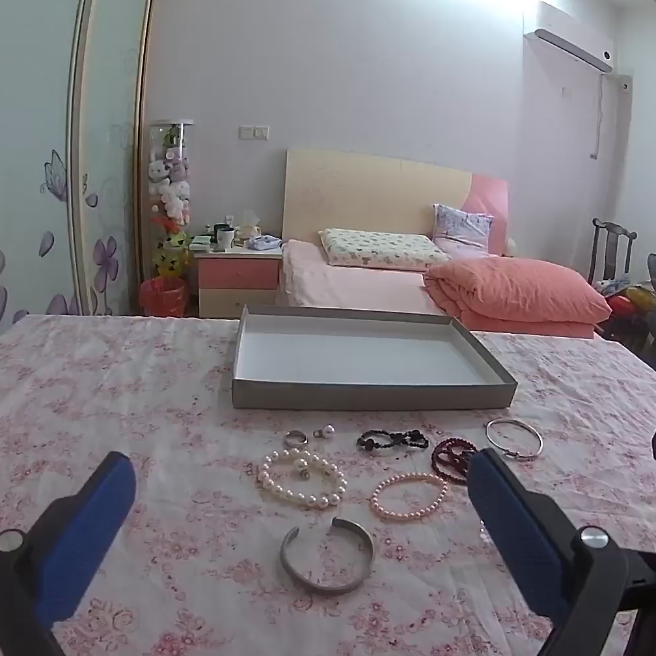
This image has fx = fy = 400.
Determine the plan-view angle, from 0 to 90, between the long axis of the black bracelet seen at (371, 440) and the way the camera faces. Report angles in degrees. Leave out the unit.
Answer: 81
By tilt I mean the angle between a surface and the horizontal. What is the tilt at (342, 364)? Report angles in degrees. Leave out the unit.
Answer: 1
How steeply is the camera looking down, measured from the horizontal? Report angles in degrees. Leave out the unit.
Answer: 24
